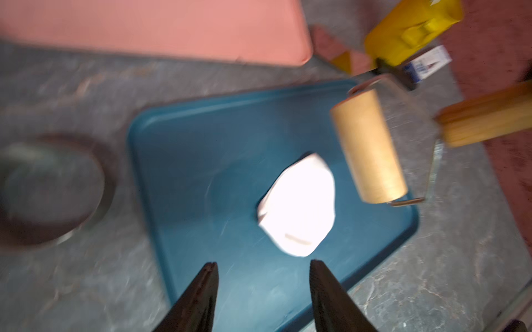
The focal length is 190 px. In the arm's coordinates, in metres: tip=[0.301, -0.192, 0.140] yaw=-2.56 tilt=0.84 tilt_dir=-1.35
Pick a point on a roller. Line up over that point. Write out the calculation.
Roller: pixel (368, 146)
Going straight down, the gripper lands at: (223, 247)
Gap right in the image ≈ 0.102 m
Gap up in the image ≈ 0.081 m
Image right, in the arm's axes = (cos(yaw), sin(yaw)) = (cos(-2.56), sin(-2.56)) = (-0.836, -0.549)
Image up, in the arm's axes = (-sin(yaw), cos(yaw)) = (0.549, -0.836)
Move = gap right × image right + gap up × image up = 0.102 × (-0.836, -0.549) + 0.081 × (0.549, -0.836) = (-0.041, -0.124) m
Target = tip + move = (0.301, -0.192) + (-0.041, -0.124) = (0.260, -0.316) m
Length of the move = √((-0.041)² + (-0.124)²) = 0.131 m
Lined up before the move (within 0.02 m)? 0.131 ≥ 0.02, so no
